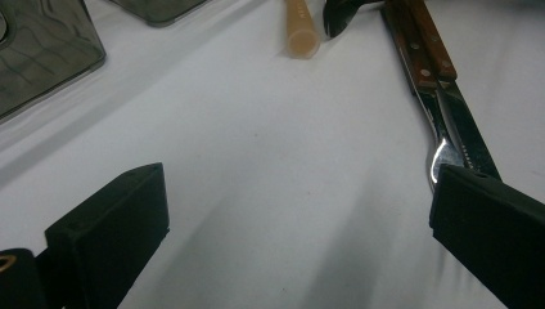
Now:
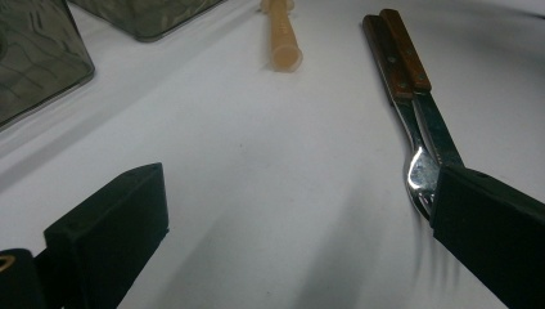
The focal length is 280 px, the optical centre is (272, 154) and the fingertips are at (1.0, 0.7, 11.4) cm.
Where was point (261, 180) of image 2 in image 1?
[276, 172]
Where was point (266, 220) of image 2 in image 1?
[282, 213]
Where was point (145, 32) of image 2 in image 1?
[157, 17]
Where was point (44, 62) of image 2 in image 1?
[54, 46]
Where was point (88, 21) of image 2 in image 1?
[98, 4]
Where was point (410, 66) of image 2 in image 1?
[435, 53]
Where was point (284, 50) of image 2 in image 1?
[300, 35]
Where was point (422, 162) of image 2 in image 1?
[446, 155]
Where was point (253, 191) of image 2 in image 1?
[268, 182]
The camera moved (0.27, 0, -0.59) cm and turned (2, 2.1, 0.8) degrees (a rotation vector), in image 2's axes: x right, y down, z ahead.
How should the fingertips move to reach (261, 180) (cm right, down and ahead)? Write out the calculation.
In image 1: (276, 172)
Lens distortion: small
Corrected for the turn = (276, 172) rotated by (-2, -2.1, -0.8) degrees = (266, 182)
Shift in x = 266 - 261 = 5 px, too small to triangulate
Estimated depth ≈ 13.8 cm
Right of the camera = (x - centre x) * depth / focal length = (261 - 272) * 13.8 / 280 = -0.5 cm
Down from the camera = (y - centre y) * depth / focal length = (180 - 154) * 13.8 / 280 = 1.3 cm
Offset = (right, down, depth) - fingertips = (-0.5, 1.3, 13.8) - (1.0, 0.7, 11.4) = (-1.5, 0.6, 2.4) cm
Would the fingertips close on that exact spot? no
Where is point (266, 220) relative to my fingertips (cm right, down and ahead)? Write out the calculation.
In image 1: (282, 213)
Lens distortion: small
Corrected for the turn = (282, 213) rotated by (-2, -2.1, -0.8) degrees = (273, 223)
Shift in x = 273 - 266 = 7 px, too small to triangulate
Estimated depth ≈ 12.6 cm
Right of the camera = (x - centre x) * depth / focal length = (266 - 272) * 12.6 / 280 = -0.3 cm
Down from the camera = (y - centre y) * depth / focal length = (220 - 154) * 12.6 / 280 = 3.0 cm
Offset = (right, down, depth) - fingertips = (-0.3, 3.0, 12.6) - (1.0, 0.7, 11.4) = (-1.3, 2.3, 1.2) cm
Would the fingertips close on that exact spot? no
